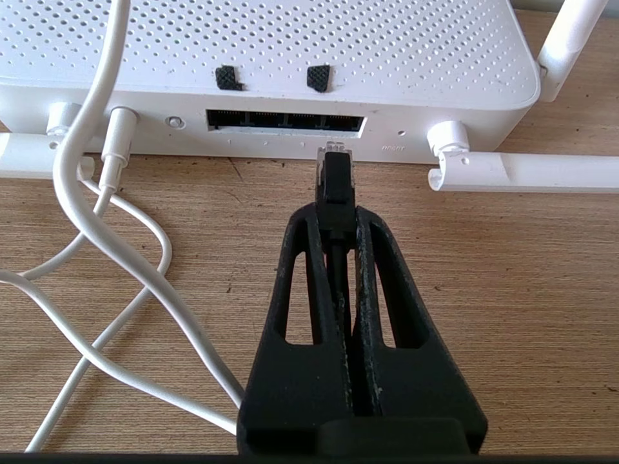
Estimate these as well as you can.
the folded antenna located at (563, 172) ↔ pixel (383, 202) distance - 0.063 m
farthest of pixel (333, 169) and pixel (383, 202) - pixel (383, 202)
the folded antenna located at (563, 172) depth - 0.148 m
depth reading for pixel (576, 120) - 0.196 m
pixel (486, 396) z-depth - 0.134 m
